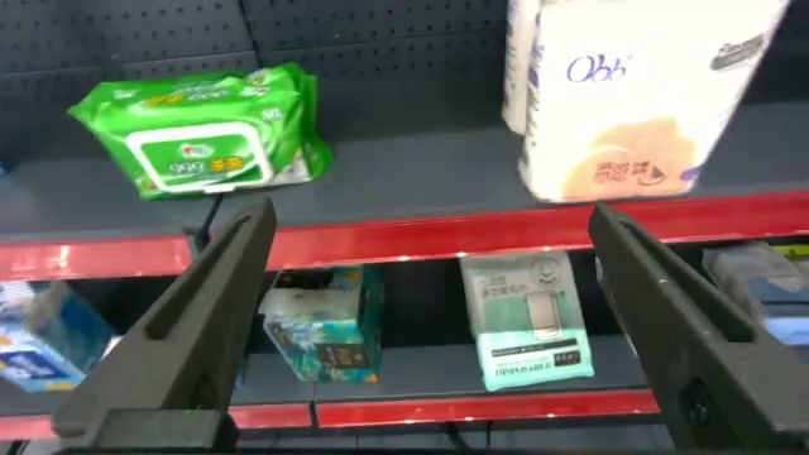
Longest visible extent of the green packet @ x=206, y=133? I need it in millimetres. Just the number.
185
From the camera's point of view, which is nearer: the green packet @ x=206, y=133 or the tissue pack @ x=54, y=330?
green packet
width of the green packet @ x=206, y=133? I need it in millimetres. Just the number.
110
